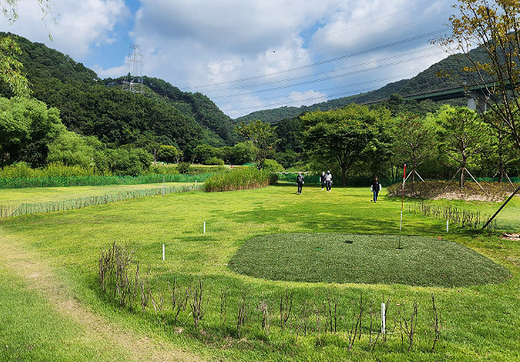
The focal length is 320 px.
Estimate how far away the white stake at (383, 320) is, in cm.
384.6
